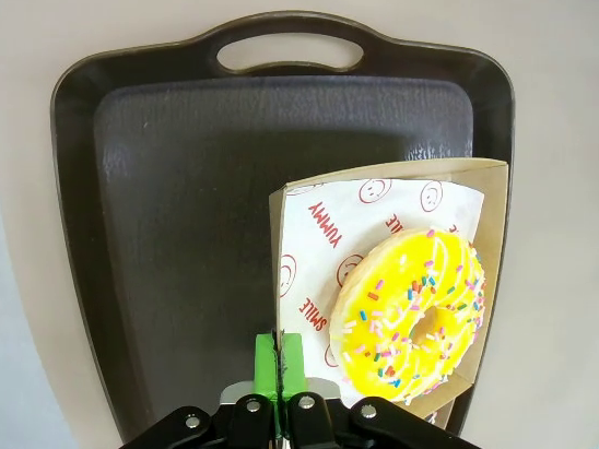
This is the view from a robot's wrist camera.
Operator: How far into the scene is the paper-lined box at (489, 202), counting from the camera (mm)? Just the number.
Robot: 183
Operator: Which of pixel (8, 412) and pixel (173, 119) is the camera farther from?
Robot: pixel (8, 412)
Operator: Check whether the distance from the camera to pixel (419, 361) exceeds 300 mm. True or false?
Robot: false
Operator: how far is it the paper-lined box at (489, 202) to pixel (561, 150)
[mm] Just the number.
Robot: 148
